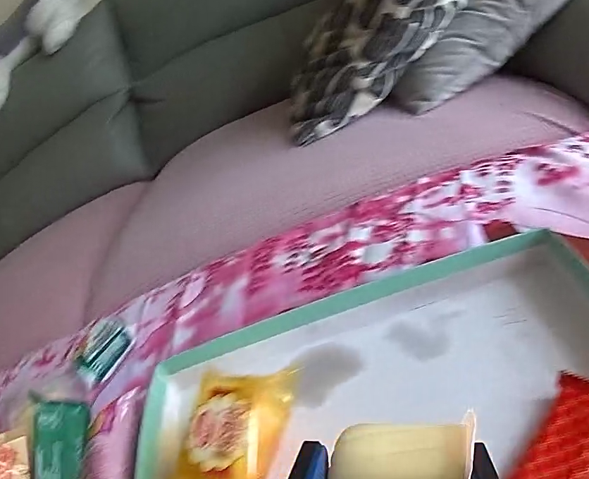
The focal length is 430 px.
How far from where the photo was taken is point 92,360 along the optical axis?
361mm

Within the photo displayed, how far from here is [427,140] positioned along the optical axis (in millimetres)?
488

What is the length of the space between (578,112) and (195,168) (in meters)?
0.595

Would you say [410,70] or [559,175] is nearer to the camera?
[559,175]

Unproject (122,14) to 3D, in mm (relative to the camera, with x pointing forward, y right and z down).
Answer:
(987, -481, -615)

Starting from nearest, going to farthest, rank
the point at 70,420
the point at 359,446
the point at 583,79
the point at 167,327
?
the point at 359,446 → the point at 70,420 → the point at 167,327 → the point at 583,79

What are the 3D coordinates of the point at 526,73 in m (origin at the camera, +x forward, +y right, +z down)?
(0.566, 0.331, -0.274)

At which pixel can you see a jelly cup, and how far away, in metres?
[401, 477], 0.095 metres

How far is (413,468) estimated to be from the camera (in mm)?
95

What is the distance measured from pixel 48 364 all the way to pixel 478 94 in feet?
2.106

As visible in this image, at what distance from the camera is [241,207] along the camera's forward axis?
522mm

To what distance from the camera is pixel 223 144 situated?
2.580 feet

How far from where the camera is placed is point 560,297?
23.6 centimetres

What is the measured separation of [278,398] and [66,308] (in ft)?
1.655

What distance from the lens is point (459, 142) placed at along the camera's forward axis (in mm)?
467

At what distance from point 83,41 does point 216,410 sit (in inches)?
44.33

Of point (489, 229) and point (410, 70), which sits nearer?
point (489, 229)

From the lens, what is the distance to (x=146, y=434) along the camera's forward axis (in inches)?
9.79
